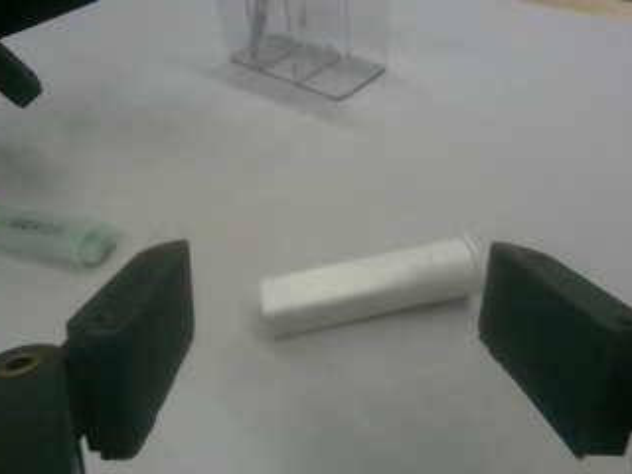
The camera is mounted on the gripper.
depth of the tube at [370, 287]
A: 17.2 cm B: 49.2 cm C: 83.2 cm D: 29.1 cm
-> A
depth of the spot at [518, 336]
A: 19.9 cm B: 8.7 cm C: 13.2 cm D: 5.8 cm
-> B
depth of the spot at [394, 374]
A: 16.9 cm B: 8.5 cm C: 33.4 cm D: 4.3 cm
-> A
depth of the spot at [386, 354]
A: 17.4 cm B: 9.3 cm
-> A
depth of the spot at [382, 64]
A: 31.9 cm B: 61.5 cm C: 118.6 cm D: 16.6 cm
-> A
depth of the spot at [309, 392]
A: 35.5 cm B: 16.6 cm
-> B
What depth does the camera see the spot at [287, 28] at?
A: 48.9 cm B: 17.6 cm C: 81.5 cm D: 29.3 cm
-> D
